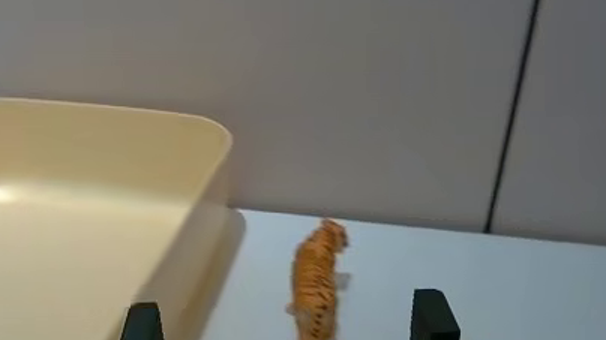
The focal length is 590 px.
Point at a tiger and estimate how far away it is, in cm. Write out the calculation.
Location: (315, 285)
Opposite edges: (288, 311), (334, 317)
Size in pixels = √((334 − 288)² + (317 − 311)²) = 46 px
True size ≈ 2.5 cm
Distance from the camera = focal length × true size ÷ size in pixels = 590 × 2.5 ÷ 46 = 32.1 cm
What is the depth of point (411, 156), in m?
0.448
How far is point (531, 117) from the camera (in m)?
0.419
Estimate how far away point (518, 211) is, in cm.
45.6
